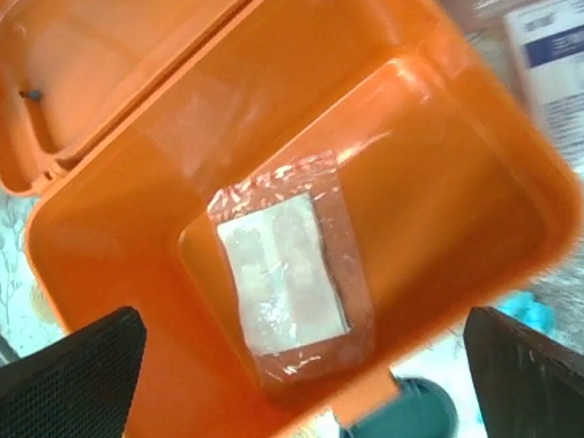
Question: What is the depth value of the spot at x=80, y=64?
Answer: 33.3 cm

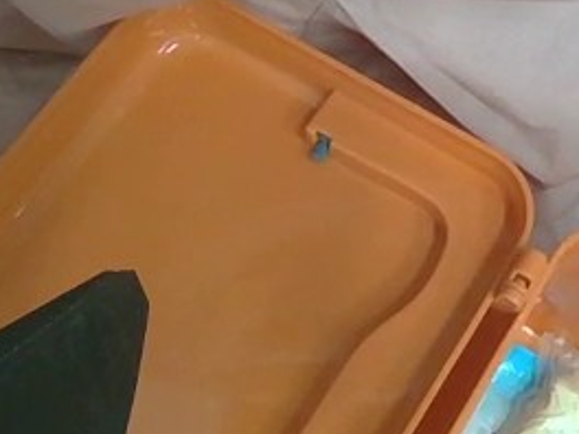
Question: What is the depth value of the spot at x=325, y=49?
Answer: 34.5 cm

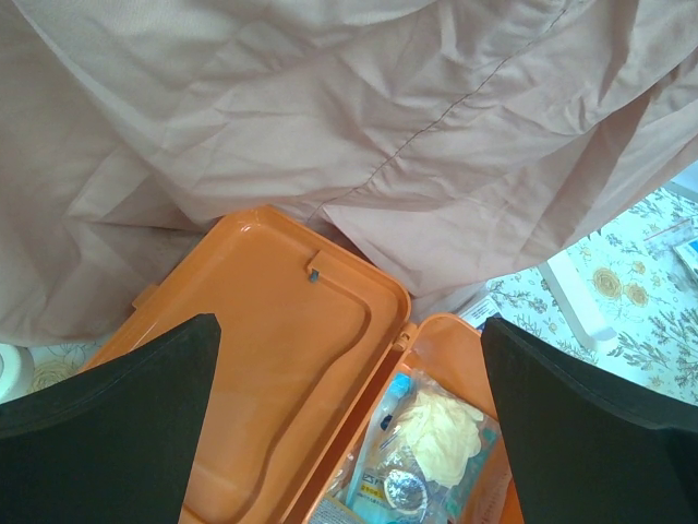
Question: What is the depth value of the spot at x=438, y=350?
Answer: 38.1 cm

